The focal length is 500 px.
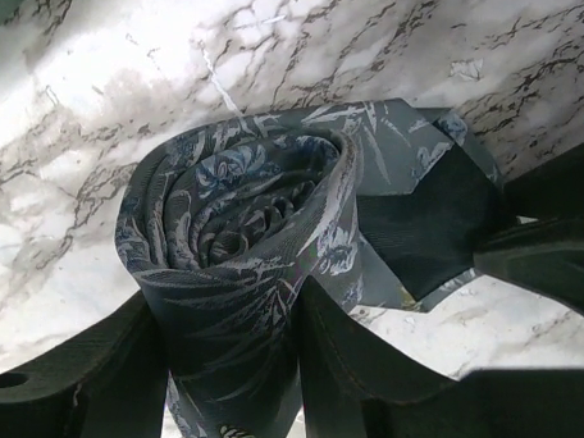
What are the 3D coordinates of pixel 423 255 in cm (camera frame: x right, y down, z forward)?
(4.9, 1.4, 19.1)

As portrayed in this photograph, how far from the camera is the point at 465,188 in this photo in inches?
7.17

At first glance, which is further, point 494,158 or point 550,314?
point 550,314

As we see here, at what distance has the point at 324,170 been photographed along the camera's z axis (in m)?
0.16

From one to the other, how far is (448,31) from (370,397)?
0.496 ft

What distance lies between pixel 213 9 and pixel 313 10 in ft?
0.11

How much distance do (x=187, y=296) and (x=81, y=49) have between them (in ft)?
0.35

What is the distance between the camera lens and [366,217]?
186 mm

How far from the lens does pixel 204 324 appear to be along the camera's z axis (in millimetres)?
114

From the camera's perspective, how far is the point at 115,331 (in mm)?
97

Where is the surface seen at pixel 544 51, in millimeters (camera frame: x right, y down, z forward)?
(89, -59, 182)

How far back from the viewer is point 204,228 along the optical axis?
14.3 centimetres

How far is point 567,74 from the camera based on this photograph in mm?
185

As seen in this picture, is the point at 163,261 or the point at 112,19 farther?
the point at 112,19

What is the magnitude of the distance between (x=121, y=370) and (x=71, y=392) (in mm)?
22

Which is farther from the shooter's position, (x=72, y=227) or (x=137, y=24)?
(x=72, y=227)

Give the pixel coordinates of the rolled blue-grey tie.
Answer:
(231, 197)

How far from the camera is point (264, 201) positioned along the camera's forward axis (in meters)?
0.15
